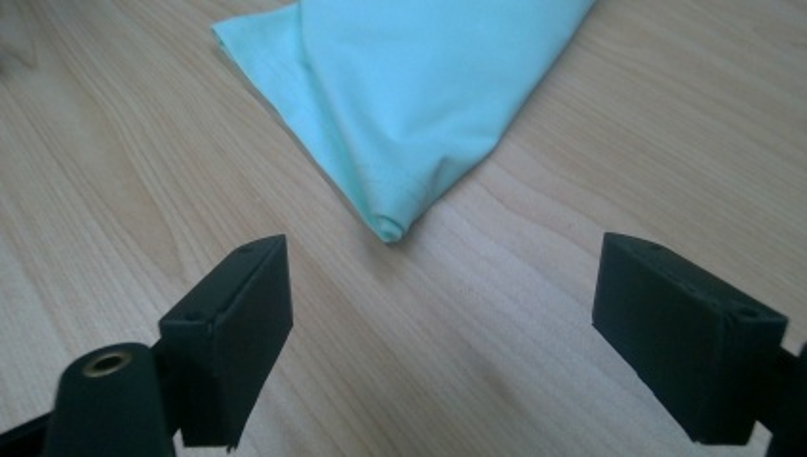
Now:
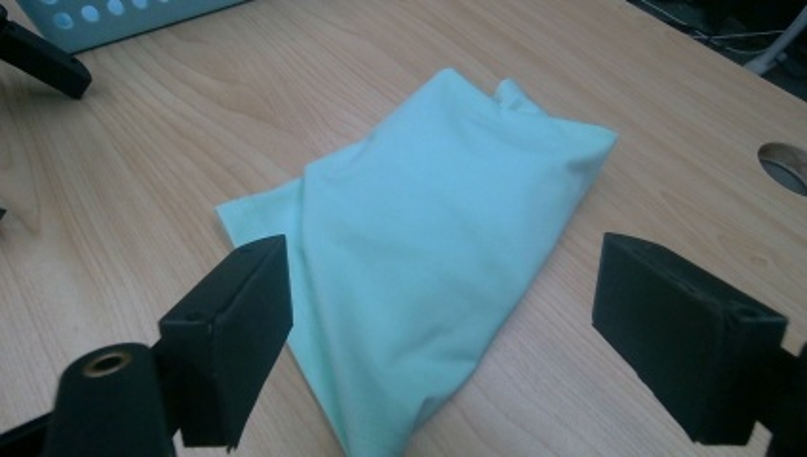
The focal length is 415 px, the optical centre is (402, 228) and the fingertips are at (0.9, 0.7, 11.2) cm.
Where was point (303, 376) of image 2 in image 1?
[315, 162]
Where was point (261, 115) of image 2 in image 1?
out of view
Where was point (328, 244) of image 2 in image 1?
[331, 44]
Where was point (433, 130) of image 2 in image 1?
out of view
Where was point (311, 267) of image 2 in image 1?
[317, 73]
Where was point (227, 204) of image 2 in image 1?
[224, 23]
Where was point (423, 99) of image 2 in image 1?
out of view
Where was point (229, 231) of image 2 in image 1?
[228, 46]
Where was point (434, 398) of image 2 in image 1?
[454, 161]
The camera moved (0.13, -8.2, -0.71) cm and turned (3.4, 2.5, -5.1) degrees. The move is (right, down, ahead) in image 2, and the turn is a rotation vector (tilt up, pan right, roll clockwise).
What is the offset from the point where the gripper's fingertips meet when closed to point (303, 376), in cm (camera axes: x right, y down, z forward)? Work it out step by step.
In image 1: (315, 162)
Lens distortion: small
Corrected for the turn = (315, 162) rotated by (-3.4, -2.5, 5.1) degrees = (302, 178)
Disparity in y = 178 − 376 = -198 px
Pixels from centre = 178 − 228 = -50 px
Depth = (focal length × move down − pixels from centre × move ahead) ÷ disparity = (415 × (-8.2) − (-50) × (-0.71)) ÷ (-198) = (-3403 − 35.5) ÷ (-198) = -3438.5 ÷ (-198) = 17.4 cm
Right of the camera = (x − centre x) × depth ÷ focal length = (303 − 402) × 17.4 ÷ 415 = -4.2 cm
Down from the camera = (y − centre y) × depth ÷ focal length = (376 − 228) × 17.4 ÷ 415 = 6.2 cm
Offset = (right, down, depth) − fingertips = (-4.2, 6.2, 17.4) − (0.9, 0.7, 11.2) = (-5.1, 5.5, 6.2) cm
Between the fingers? no
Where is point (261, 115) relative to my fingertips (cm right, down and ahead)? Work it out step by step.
In image 1: out of view, so can't triangulate
Estimated depth ≈ 25.5 cm
Right of the camera = (x − centre x) × depth ÷ focal length = (261 − 402) × 25.5 ÷ 415 = -8.7 cm
Down from the camera = (y − centre y) × depth ÷ focal length = (115 − 228) × 25.5 ÷ 415 = -6.9 cm
Offset = (right, down, depth) − fingertips = (-8.7, -6.9, 25.5) − (0.9, 0.7, 11.2) = (-9.6, -7.6, 14.3) cm
Between the fingers? no
